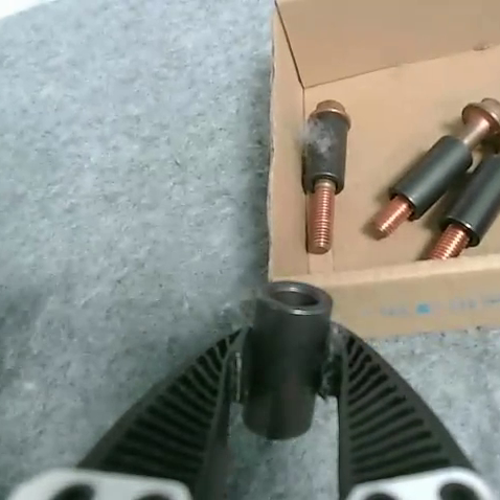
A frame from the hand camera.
> Across, is the black sleeve bigger than 4.9 centimeters? (yes/no)
no
> Which has the larger depth value, the cardboard box or the black sleeve? Reply in plain English.
Comparing how far the cardboard box and the black sleeve are from the camera, the farther is the cardboard box.
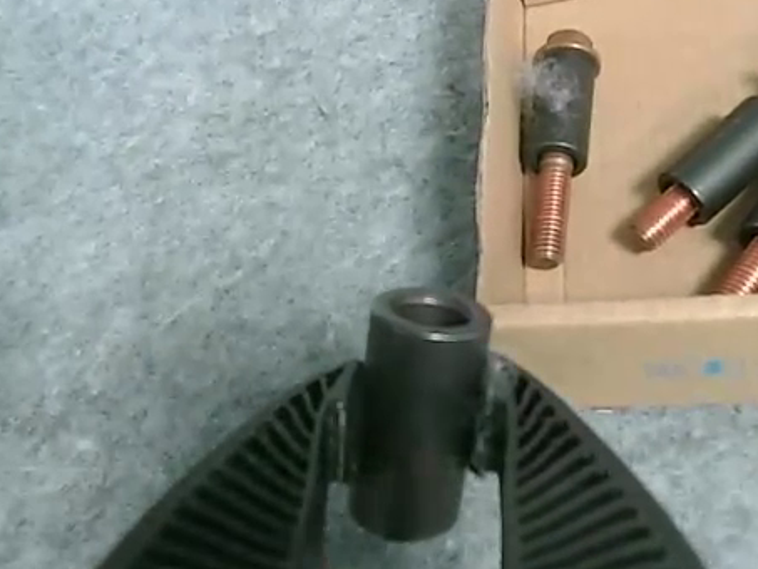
> Across, is the dark sleeve bigger than 0.99 centimeters? (yes/no)
yes
